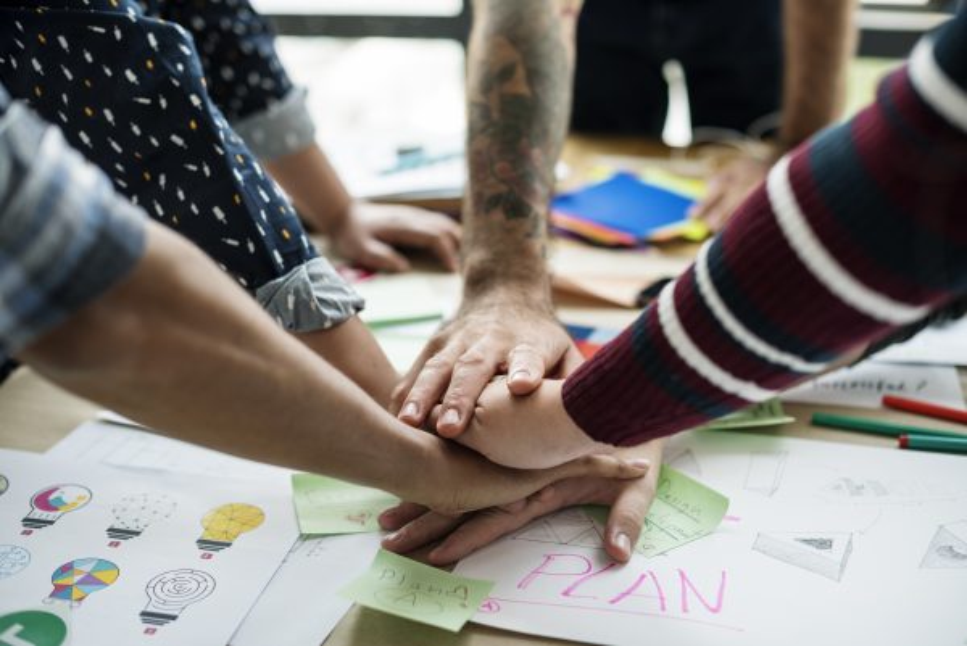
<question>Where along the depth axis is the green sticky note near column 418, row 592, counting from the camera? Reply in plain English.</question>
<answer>Seen from the camera, the green sticky note near column 418, row 592 lies at a depth of 80.1 cm.</answer>
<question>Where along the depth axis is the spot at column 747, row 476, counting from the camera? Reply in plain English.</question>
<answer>Seen from the camera, the spot at column 747, row 476 lies at a depth of 89.7 cm.</answer>
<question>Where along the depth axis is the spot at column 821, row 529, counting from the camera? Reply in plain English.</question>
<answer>Seen from the camera, the spot at column 821, row 529 lies at a depth of 84.1 cm.</answer>
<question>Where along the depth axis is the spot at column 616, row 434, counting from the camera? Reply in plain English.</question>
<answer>Seen from the camera, the spot at column 616, row 434 lies at a depth of 81.5 cm.</answer>
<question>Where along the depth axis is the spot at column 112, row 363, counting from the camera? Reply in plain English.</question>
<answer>Seen from the camera, the spot at column 112, row 363 lies at a depth of 65.4 cm.</answer>
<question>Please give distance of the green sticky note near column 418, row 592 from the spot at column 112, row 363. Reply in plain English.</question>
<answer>Straight-line distance, the green sticky note near column 418, row 592 to the spot at column 112, row 363: 24.1 cm.</answer>
